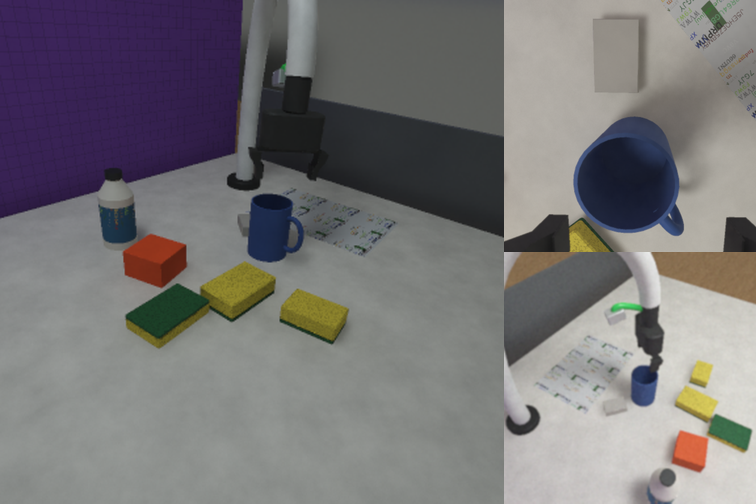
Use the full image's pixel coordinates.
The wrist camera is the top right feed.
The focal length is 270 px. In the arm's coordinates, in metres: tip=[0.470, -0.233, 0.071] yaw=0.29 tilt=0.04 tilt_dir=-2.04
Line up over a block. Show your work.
Block: pixel (616, 55)
Where the gripper would land: (648, 161)
Error right in the picture: about -0.031 m
Error up in the picture: about 0.105 m
Picture right, in the arm's axes = (cos(yaw), sin(yaw)) = (cos(0.29), sin(0.29)) = (0.958, 0.286)
Picture up, in the arm's axes = (-sin(yaw), cos(yaw)) = (-0.286, 0.958)
Move = error right * picture right + error up * picture up = -0.031 * (0.958, 0.286) + 0.105 * (-0.286, 0.958) = (-0.060, 0.092) m
New position = tip + move = (0.470, -0.233) + (-0.060, 0.092) = (0.410, -0.141) m
Length of the move = sqrt((-0.060)^2 + 0.092^2) = 0.110 m
Lined up to begin with (within 0.02 m)? 0.110 >= 0.02, so no
